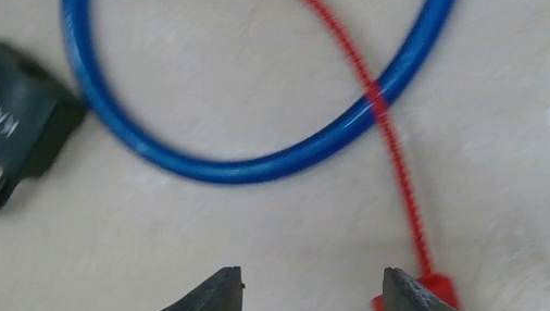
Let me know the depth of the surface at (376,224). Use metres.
Estimated at 0.207 m.
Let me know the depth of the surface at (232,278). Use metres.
Estimated at 0.126 m.
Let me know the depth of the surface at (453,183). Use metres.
Estimated at 0.198 m.
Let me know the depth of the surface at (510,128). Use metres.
Estimated at 0.192 m.
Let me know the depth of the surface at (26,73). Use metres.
Estimated at 0.235 m.
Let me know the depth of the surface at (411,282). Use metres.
Estimated at 0.120 m.
